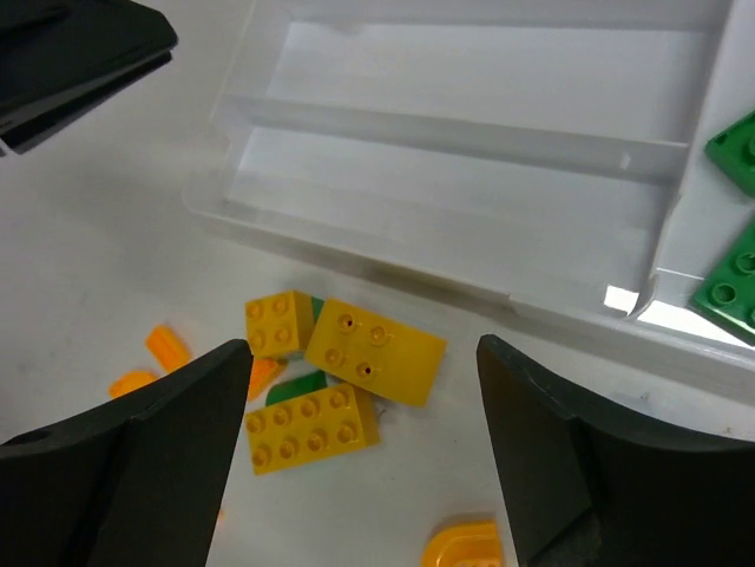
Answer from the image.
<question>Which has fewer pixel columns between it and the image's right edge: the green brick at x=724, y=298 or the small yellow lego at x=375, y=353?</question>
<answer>the green brick</answer>
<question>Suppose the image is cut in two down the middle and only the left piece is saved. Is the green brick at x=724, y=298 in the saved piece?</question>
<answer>no</answer>
